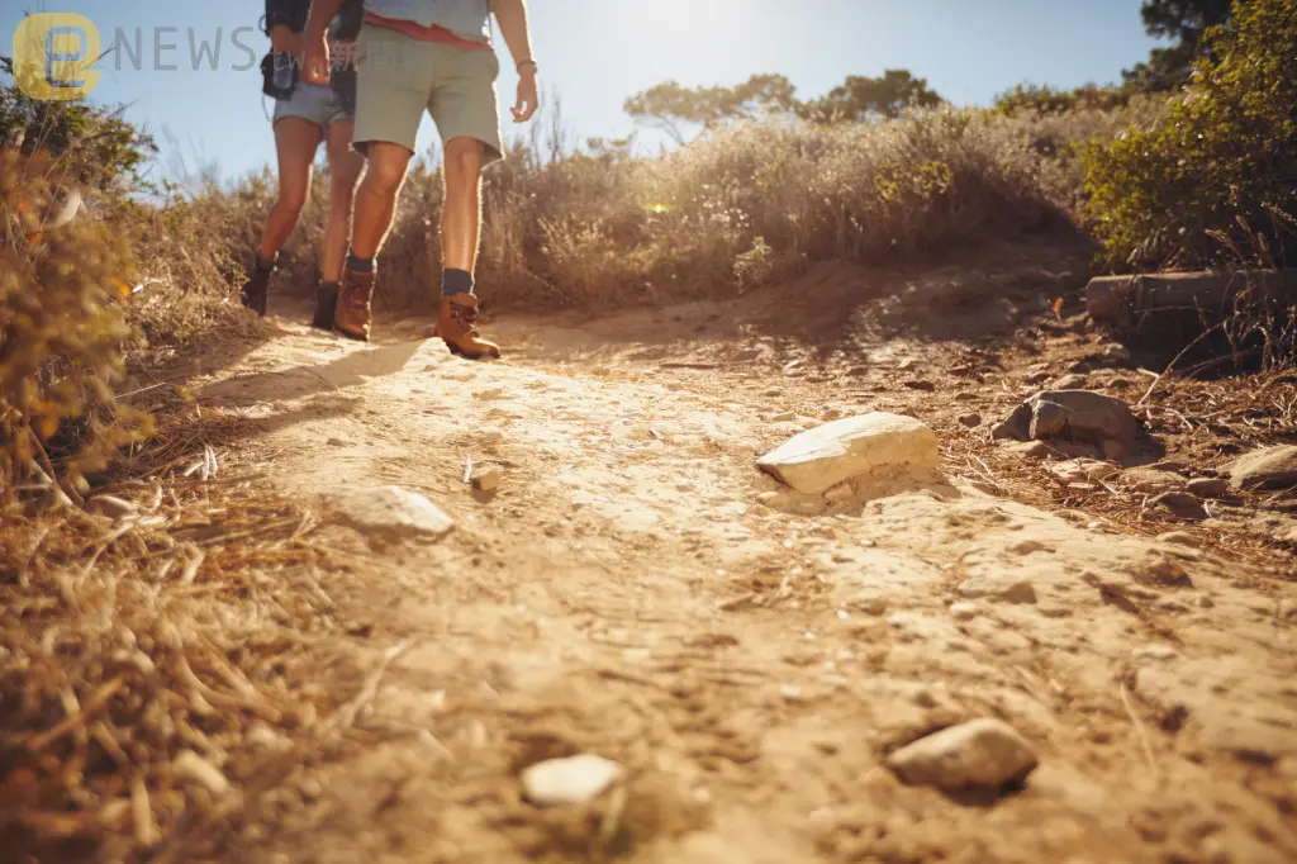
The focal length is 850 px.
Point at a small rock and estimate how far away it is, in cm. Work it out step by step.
Location: (854, 451)
Edges: (758, 465), (935, 438)
Apparent size = √((935 − 758)² + (465 − 438)²) = 179 px
Real size ≈ 33.3 cm
Distance from the camera = focal length × real size / apparent size = 850 × 33.3 / 179 = 158.1 cm
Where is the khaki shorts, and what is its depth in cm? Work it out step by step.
Location: (424, 89)
Edges: (359, 74), (498, 112)
Apparent size = √((498 − 359)² + (112 − 74)²) = 144 px
Real size ≈ 41.1 cm
Distance from the camera = focal length × real size / apparent size = 850 × 41.1 / 144 = 242.6 cm
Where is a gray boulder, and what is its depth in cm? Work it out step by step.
Location: (1072, 419)
Edges: (994, 427), (1143, 426)
Apparent size = √((1143 − 994)² + (427 − 426)²) = 149 px
Real size ≈ 33.1 cm
Distance from the camera = focal length × real size / apparent size = 850 × 33.1 / 149 = 188.8 cm
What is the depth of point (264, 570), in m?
1.11
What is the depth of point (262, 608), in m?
1.05
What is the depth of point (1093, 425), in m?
1.87
